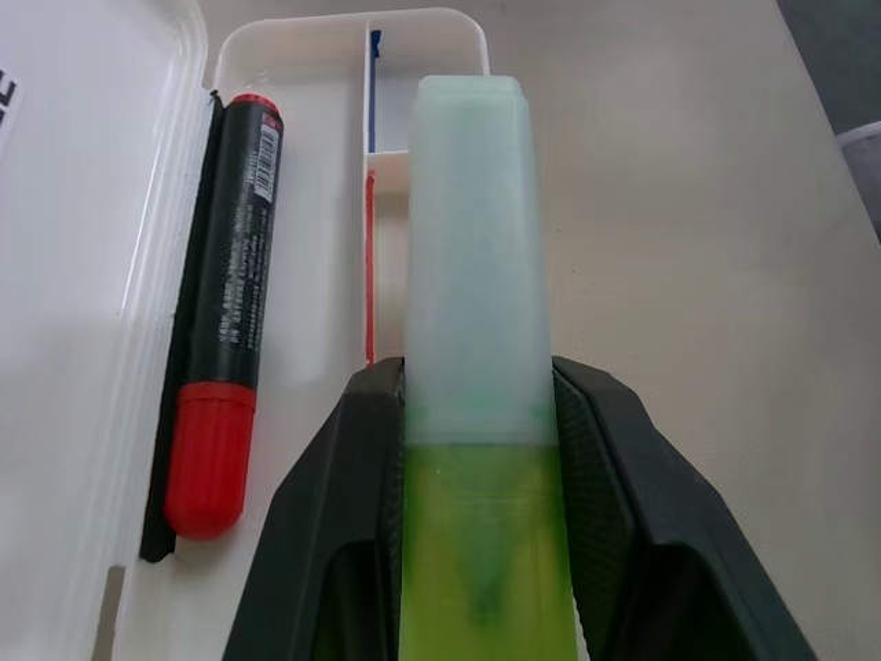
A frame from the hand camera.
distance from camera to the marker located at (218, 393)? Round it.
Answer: It's about 0.13 m away.
